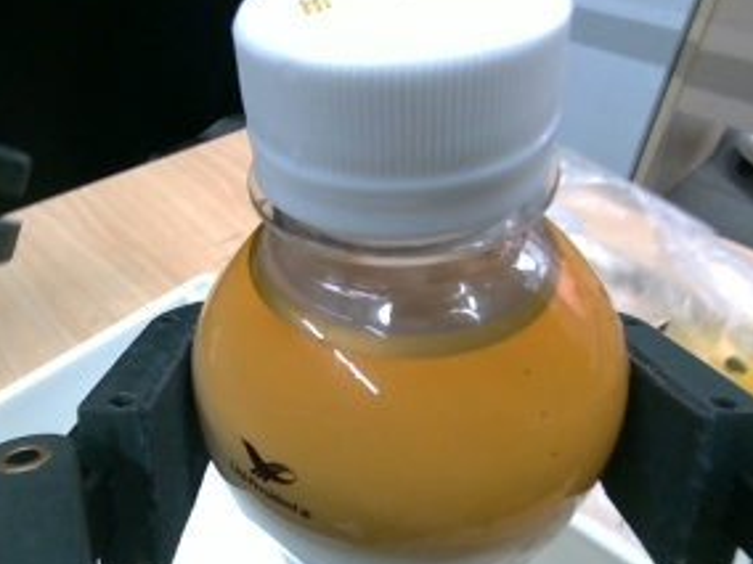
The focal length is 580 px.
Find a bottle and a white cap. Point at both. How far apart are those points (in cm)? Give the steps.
Bottle: at (409, 353), depth ≈ 6.5 cm
White cap: at (401, 78), depth ≈ 4.9 cm
Difference across the image ≈ 2.5 cm
Depth difference = 6.5 - 4.9 = 1.6 cm
Total distance = sqrt(difference across the image^2 + depth difference^2) = sqrt(2.5^2 + 1.6^2) = 3.0 cm
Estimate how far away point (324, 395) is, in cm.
6.6
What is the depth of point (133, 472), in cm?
7.1
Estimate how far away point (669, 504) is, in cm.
7.6
